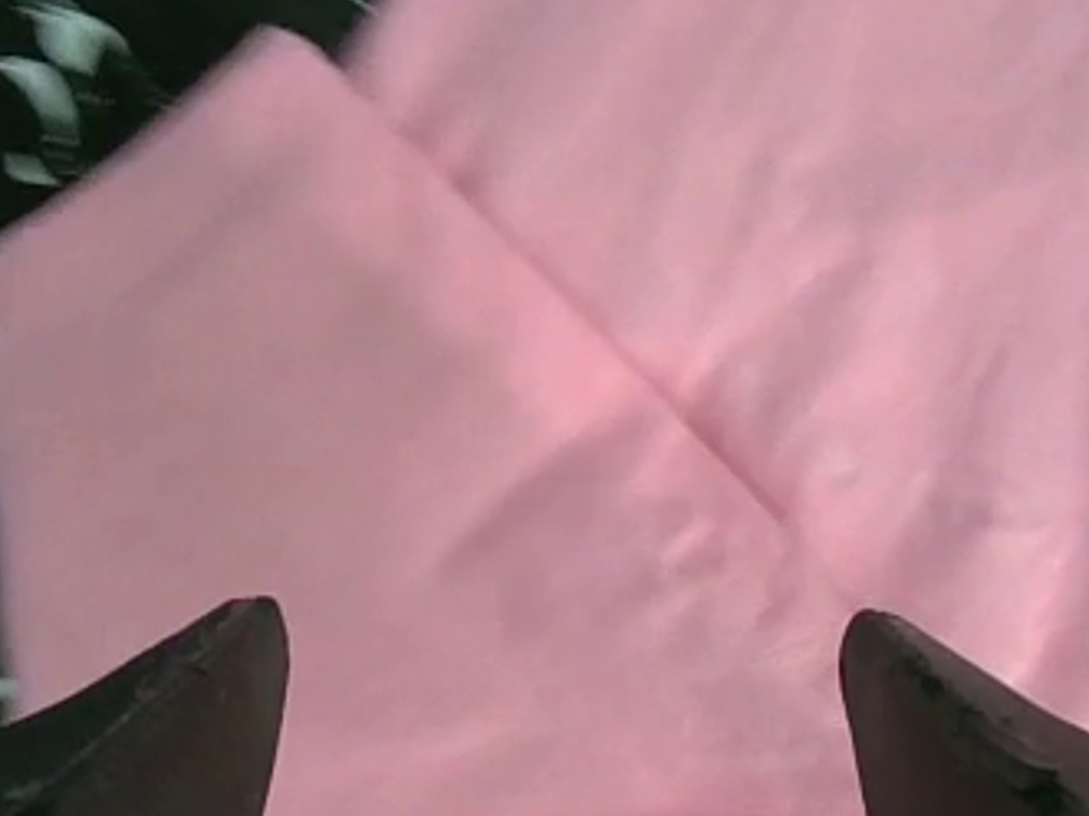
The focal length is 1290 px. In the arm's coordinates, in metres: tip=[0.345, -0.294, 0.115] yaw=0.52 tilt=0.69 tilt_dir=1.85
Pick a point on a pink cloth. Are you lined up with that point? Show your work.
Pink cloth: pixel (988, 159)
Where the gripper would land if lowered straight down: (467, 473)
Gap right in the picture: about 0.100 m
Gap up in the picture: about 0.060 m
Picture right, in the arm's axes = (cos(yaw), sin(yaw)) = (cos(0.52), sin(0.52)) = (0.868, 0.497)
Picture up, in the arm's axes = (-sin(yaw), cos(yaw)) = (-0.497, 0.868)
Move = gap right * picture right + gap up * picture up = 0.100 * (0.868, 0.497) + 0.060 * (-0.497, 0.868) = (0.057, 0.102) m
Target = tip + move = (0.345, -0.294) + (0.057, 0.102) = (0.402, -0.192) m
Length of the move = sqrt(0.057^2 + 0.102^2) = 0.117 m
Lined up (within 0.02 m)? 0.117 >= 0.02, so no
